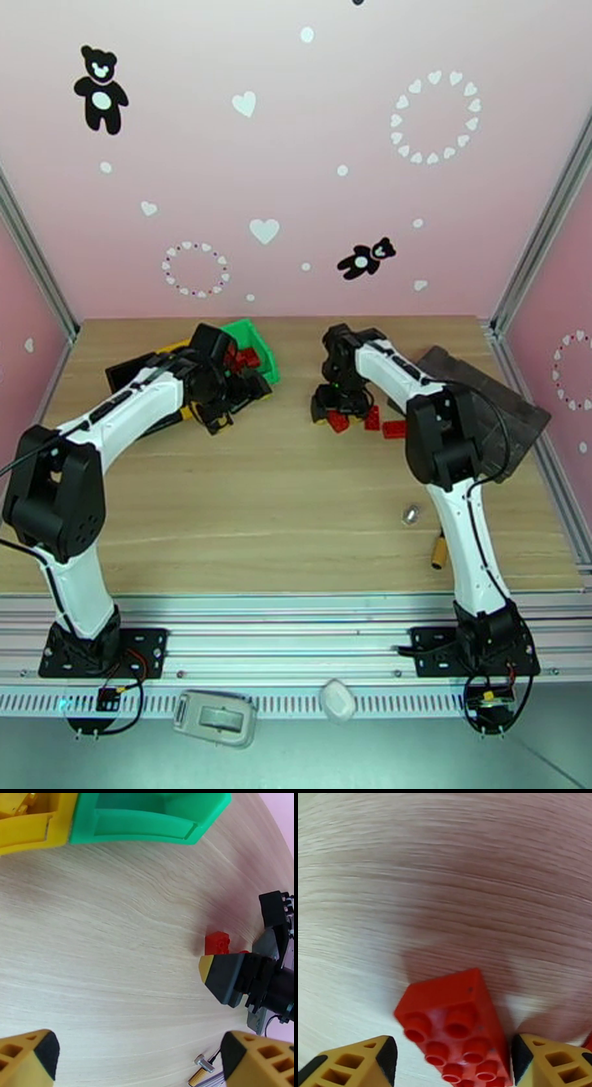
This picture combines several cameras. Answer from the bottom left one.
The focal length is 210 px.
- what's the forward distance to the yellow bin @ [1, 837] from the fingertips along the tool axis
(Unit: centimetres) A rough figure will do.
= 5
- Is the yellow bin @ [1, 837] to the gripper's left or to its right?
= left
